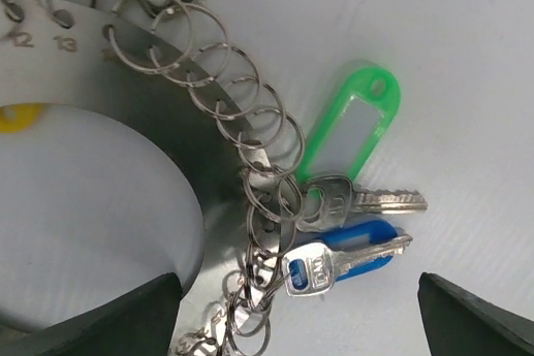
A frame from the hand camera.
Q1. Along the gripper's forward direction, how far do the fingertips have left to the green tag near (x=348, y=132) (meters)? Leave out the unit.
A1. 0.03

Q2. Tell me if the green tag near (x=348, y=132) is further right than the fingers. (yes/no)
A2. yes

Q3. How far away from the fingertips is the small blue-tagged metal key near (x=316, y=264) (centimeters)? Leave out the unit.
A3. 1

